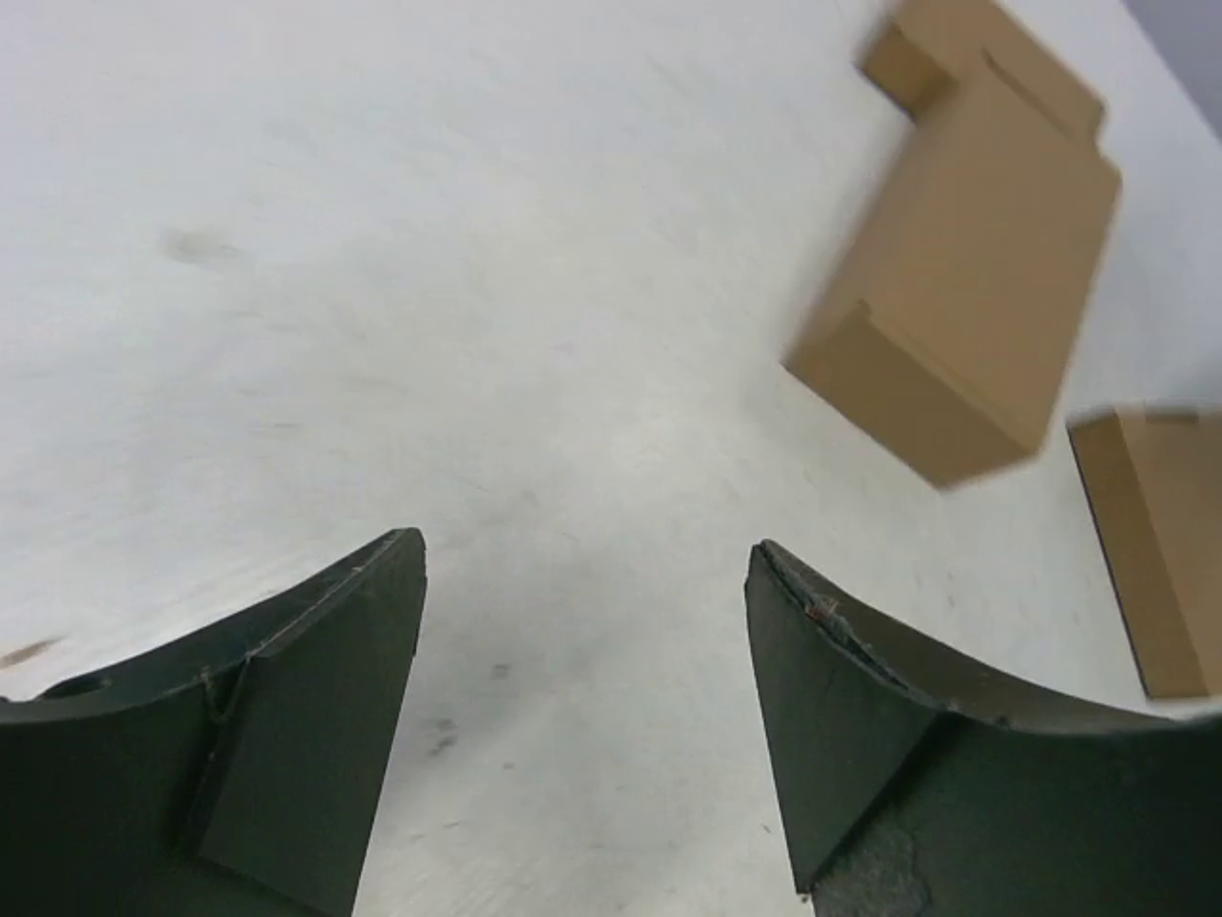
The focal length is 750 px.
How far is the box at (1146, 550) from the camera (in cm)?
33.9
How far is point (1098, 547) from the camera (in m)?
0.345
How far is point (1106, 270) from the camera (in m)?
0.409
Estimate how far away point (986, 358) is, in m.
0.281
